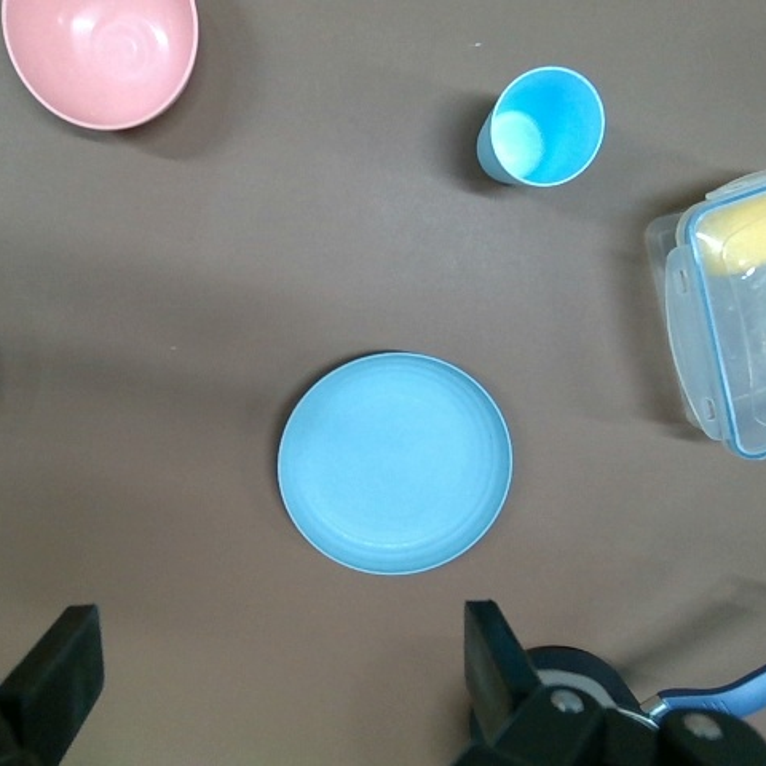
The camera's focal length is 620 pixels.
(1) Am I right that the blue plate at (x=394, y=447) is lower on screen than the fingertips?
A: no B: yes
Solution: A
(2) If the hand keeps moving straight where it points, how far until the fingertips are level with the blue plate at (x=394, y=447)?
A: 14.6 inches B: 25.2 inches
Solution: A
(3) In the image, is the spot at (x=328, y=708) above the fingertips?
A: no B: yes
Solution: A
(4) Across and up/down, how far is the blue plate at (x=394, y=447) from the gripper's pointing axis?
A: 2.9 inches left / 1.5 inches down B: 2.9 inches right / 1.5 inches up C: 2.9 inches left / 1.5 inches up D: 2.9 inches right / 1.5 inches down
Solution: D
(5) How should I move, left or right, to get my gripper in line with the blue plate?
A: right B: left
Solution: A
